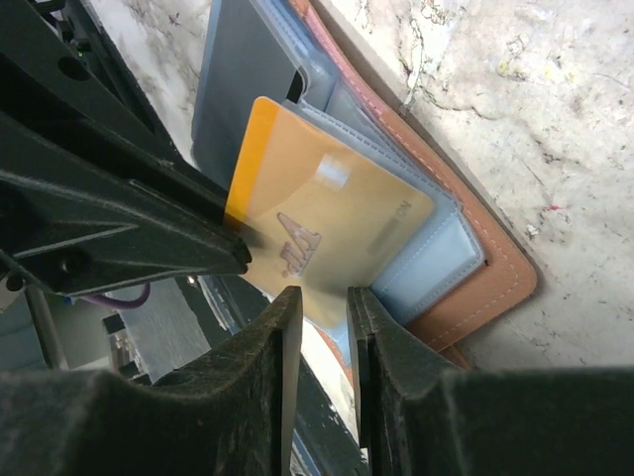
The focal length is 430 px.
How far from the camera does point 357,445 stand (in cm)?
19.7

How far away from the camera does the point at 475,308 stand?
0.110 meters

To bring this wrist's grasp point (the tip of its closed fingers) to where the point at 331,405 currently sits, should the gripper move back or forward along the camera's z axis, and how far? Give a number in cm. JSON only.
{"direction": "forward", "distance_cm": 5.7}

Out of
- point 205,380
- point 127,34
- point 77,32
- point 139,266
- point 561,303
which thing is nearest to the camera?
point 205,380

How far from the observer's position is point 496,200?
10.1 cm

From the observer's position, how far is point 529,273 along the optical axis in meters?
0.095

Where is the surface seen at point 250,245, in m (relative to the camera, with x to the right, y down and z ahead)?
(-0.023, 0.003, 0.154)

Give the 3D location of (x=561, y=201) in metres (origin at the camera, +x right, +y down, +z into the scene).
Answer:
(0.052, -0.008, 0.088)

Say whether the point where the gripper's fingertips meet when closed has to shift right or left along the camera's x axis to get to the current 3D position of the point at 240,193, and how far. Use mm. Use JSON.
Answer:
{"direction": "left", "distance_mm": 28}

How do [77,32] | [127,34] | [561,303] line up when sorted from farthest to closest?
[77,32], [127,34], [561,303]

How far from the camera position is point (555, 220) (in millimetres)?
90

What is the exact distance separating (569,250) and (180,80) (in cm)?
21.7

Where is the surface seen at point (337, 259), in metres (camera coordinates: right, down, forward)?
(0.007, 0.007, 0.139)

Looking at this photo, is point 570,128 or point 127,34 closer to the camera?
point 570,128

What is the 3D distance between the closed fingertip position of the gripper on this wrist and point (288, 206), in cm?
3.5

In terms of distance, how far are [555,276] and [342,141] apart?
0.062 metres

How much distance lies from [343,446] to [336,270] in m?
0.113

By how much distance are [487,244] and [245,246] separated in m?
0.078

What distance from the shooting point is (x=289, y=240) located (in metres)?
0.144

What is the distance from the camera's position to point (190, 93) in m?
0.234

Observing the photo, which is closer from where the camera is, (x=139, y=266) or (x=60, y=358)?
(x=139, y=266)

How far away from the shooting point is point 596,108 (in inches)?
3.06

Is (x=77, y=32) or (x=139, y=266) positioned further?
(x=77, y=32)

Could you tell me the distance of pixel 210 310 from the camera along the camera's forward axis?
30.6cm

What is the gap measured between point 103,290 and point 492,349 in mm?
136

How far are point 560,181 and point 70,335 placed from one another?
7.422 ft

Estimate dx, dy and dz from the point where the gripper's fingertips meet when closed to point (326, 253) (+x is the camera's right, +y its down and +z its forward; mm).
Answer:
(-1, -14, -9)
